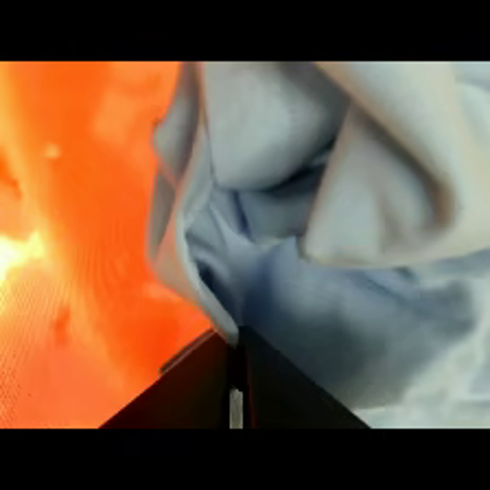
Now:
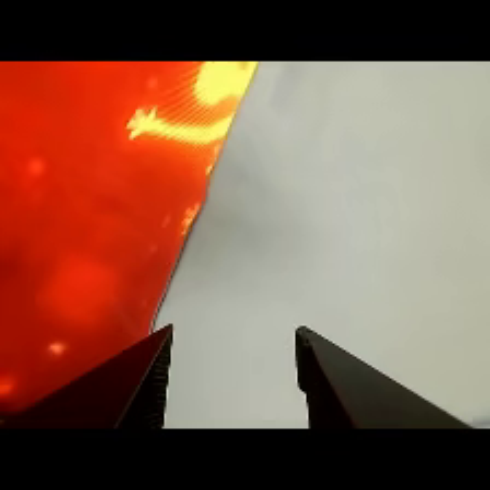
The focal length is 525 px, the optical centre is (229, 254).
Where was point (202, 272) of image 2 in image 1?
out of view
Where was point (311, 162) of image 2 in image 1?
out of view
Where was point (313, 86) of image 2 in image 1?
out of view
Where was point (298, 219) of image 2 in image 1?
out of view
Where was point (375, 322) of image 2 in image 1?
out of view
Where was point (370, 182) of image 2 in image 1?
out of view
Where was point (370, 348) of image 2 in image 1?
out of view
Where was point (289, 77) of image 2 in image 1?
out of view
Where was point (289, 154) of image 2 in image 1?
out of view
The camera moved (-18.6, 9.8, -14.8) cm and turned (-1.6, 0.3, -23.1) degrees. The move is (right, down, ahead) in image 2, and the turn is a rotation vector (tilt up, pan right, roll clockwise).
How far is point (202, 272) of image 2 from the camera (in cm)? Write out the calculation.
Match in image 1: out of view, so can't triangulate
Depth ≈ 28.2 cm
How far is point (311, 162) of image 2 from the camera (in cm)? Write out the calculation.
Match in image 1: out of view, so can't triangulate
Depth ≈ 28.5 cm
